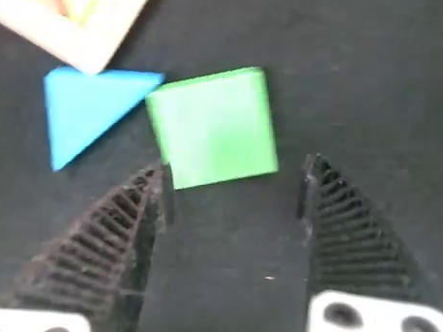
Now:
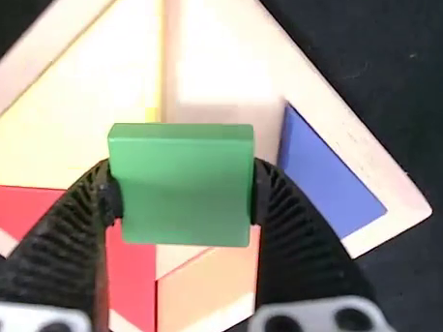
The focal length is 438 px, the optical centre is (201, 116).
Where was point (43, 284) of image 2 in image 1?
on the gripper
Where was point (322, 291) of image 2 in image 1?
on the gripper
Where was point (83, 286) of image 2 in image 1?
on the gripper
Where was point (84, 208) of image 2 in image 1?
on the gripper
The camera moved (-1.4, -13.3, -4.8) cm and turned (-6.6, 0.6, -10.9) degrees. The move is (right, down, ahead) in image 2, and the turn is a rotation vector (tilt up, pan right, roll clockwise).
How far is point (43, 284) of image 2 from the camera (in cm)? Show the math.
In image 1: it moves with the camera, so can't triangulate
Estimated depth ~ 8.5 cm
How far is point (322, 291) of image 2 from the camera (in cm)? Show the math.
In image 1: it moves with the camera, so can't triangulate
Estimated depth ~ 8.3 cm
